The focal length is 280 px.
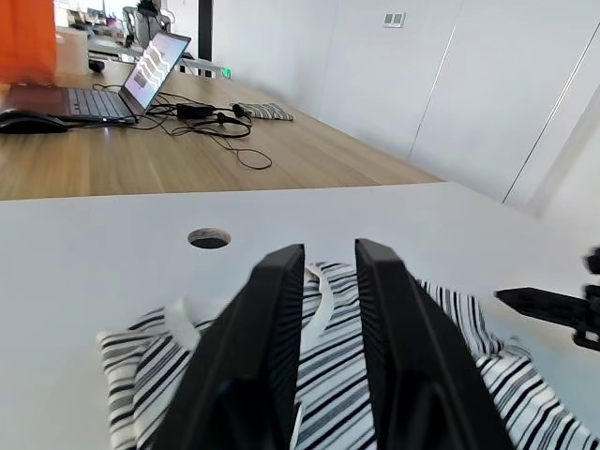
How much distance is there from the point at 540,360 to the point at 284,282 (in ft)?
1.142

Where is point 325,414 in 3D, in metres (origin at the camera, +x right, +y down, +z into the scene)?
(0.011, 0.118, 0.192)

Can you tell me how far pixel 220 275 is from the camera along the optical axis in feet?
1.011

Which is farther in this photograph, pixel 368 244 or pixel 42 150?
pixel 42 150

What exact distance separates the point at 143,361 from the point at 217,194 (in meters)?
0.288

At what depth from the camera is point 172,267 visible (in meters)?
0.302

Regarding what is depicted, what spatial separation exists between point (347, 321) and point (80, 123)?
0.674 meters

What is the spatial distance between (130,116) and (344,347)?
0.715 meters

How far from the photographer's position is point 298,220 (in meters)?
0.442

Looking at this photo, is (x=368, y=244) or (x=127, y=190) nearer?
(x=368, y=244)

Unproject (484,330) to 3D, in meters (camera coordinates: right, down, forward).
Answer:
(0.187, 0.098, 0.305)

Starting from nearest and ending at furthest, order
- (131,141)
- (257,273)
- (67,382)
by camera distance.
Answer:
(257,273) → (67,382) → (131,141)

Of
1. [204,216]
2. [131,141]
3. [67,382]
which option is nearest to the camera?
[67,382]

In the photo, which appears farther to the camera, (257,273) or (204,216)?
(204,216)

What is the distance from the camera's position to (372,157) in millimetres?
962

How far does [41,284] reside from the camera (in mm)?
249

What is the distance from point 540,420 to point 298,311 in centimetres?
26.1

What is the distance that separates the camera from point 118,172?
0.463 meters

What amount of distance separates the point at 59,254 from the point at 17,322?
0.088m

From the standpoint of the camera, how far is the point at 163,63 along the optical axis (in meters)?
0.676

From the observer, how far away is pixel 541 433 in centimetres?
21.1

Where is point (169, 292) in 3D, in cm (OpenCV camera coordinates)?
(-13.5, 5.1, 27.1)

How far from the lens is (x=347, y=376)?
0.217m
